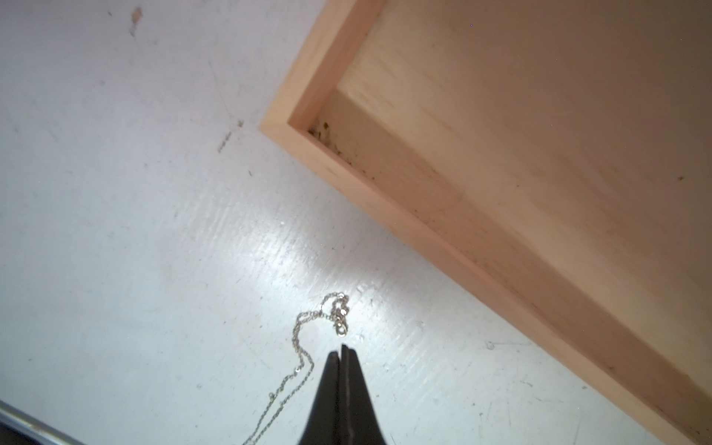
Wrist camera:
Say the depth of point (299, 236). ~12.5 cm
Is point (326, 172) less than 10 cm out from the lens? Yes
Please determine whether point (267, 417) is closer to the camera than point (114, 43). No
